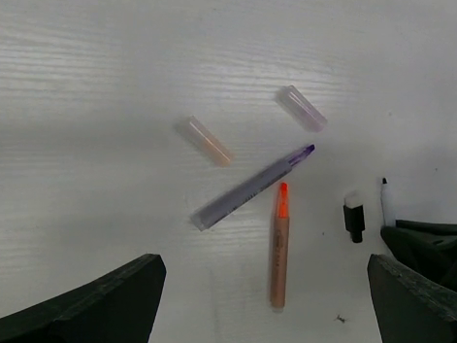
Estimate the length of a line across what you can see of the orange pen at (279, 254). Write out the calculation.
True size ≈ 10.5 cm
Endpoints: (277, 310), (282, 183)
Size in pixels = sqrt((282 - 277)^2 + (310 - 183)^2) = 127 px
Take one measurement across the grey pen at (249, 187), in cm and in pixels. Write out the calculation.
True size ≈ 10.6 cm
Endpoints: (195, 224), (313, 145)
Size in pixels = sqrt((313 - 195)^2 + (224 - 145)^2) = 142 px
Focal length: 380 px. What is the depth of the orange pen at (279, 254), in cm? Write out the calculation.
Depth = focal length * true size / size in pixels = 380 * 10.5 / 127 = 31.4 cm
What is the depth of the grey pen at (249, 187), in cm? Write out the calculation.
Depth = focal length * true size / size in pixels = 380 * 10.6 / 142 = 28.4 cm
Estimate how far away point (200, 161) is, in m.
0.260
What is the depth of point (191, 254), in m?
0.275
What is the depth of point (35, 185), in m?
0.224
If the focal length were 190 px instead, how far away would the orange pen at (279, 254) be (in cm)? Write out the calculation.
Depth = focal length * true size / size in pixels = 190 * 10.5 / 127 = 15.7 cm
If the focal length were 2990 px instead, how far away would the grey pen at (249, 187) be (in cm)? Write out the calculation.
Depth = focal length * true size / size in pixels = 2990 * 10.6 / 142 = 223.2 cm
